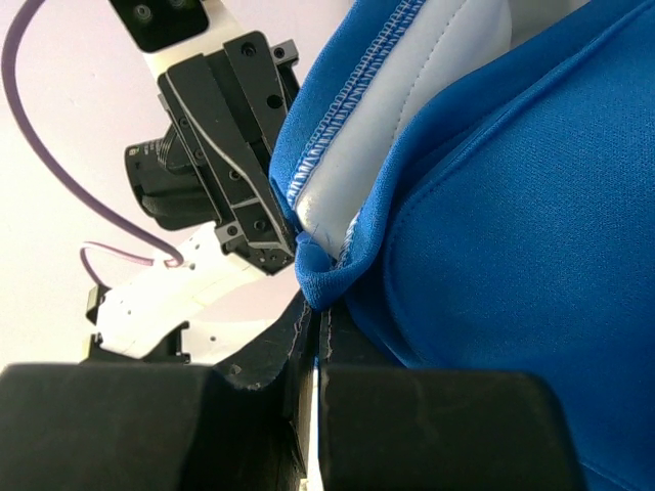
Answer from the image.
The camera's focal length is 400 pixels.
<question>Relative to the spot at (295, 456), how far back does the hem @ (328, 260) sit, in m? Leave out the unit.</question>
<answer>0.062</answer>
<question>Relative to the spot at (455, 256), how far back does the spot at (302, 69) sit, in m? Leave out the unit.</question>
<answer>0.515</answer>
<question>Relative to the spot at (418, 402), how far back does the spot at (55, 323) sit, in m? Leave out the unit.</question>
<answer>0.678</answer>
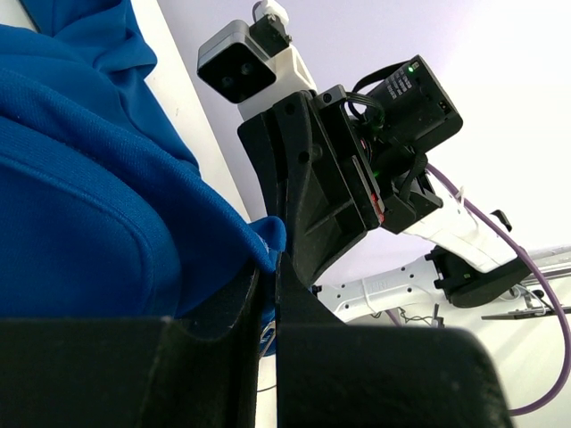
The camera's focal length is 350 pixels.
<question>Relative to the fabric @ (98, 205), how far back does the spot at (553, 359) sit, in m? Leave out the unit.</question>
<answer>0.984</answer>
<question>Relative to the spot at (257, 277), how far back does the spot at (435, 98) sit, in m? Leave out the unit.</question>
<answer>0.134</answer>
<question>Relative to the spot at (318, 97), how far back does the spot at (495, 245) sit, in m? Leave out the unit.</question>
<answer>0.217</answer>
